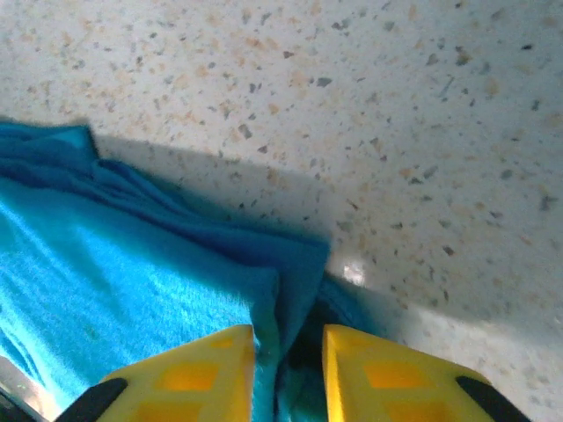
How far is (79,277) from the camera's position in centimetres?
12.7

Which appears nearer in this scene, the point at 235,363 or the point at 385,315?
the point at 235,363

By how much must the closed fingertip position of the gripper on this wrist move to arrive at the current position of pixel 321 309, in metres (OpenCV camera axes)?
(0.010, -0.006, 0.010)

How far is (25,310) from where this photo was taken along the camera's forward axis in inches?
6.13

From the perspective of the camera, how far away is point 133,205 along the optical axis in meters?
0.120

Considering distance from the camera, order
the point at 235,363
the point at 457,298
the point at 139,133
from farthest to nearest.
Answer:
the point at 139,133, the point at 457,298, the point at 235,363

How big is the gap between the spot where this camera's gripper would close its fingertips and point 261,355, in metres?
0.009

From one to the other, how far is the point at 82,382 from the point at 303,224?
12.8 cm

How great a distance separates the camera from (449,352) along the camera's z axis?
97 millimetres

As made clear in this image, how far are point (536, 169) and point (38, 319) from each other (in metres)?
0.191

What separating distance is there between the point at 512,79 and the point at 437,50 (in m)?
0.016

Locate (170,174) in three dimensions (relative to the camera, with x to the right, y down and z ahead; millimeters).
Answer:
(-41, -14, 124)

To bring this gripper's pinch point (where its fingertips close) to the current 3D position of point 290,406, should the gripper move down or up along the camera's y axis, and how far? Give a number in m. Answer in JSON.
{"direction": "down", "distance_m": 0.020}

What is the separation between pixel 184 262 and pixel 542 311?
9.4 centimetres

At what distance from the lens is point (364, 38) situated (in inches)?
3.03

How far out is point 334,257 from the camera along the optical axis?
0.104m

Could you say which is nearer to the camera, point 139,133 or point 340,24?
point 340,24

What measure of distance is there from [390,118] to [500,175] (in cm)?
2.7

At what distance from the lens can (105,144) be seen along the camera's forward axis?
0.446 feet

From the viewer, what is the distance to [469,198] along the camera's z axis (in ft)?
0.260

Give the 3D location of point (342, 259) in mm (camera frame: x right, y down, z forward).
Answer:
(18, 14, 103)

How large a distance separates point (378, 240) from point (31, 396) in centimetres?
43.0

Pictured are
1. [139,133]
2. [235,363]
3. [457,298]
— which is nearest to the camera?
[235,363]

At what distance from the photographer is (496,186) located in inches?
2.98

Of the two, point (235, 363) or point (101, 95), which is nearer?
point (235, 363)

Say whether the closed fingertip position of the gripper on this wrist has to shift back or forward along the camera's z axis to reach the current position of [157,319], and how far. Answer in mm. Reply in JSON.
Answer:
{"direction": "forward", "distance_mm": 21}

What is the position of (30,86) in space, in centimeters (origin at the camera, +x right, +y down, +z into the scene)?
(-10.8, -5.5, 14.6)
